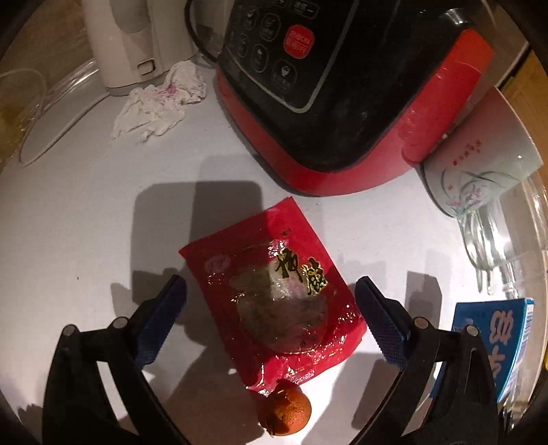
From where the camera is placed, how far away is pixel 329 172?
120 millimetres

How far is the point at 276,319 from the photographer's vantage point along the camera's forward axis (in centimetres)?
12.1

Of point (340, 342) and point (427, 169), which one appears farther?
point (427, 169)

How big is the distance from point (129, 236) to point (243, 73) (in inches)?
5.67

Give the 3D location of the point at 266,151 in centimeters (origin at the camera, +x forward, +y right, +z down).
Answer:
(14.1, -0.3, -5.0)

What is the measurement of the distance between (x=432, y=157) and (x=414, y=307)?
0.151m

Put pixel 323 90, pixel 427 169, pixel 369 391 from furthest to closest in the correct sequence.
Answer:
1. pixel 427 169
2. pixel 369 391
3. pixel 323 90

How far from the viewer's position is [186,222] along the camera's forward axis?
14.1cm

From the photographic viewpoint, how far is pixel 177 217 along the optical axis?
141 millimetres

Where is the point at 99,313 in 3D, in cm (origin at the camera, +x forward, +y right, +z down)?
(10.8, -12.7, 6.7)

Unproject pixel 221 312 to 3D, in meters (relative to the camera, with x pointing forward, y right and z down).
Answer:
(0.122, -0.031, 0.056)

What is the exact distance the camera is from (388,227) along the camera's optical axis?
0.521 feet

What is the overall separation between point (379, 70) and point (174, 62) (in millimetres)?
230

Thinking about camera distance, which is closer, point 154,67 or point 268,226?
point 268,226

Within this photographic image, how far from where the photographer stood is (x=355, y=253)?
0.147 meters

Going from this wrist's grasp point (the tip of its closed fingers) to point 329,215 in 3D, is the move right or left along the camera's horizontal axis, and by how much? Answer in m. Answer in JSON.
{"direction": "right", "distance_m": 0.045}

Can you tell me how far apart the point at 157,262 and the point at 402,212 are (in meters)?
0.206

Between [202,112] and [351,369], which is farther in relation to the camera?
[202,112]

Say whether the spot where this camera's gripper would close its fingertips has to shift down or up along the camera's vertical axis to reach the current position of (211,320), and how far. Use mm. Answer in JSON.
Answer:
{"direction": "down", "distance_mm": 27}

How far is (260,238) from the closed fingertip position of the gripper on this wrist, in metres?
0.026

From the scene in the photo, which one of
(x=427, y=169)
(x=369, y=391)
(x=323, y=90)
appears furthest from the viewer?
(x=427, y=169)

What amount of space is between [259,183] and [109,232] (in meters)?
0.126

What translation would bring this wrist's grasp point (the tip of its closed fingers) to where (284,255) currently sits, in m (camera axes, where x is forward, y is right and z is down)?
(0.001, 0.009, -0.014)

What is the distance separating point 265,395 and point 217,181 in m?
0.157

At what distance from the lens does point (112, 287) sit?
116mm

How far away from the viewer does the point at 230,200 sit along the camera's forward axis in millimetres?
150

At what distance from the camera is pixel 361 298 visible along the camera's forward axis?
4.03 inches
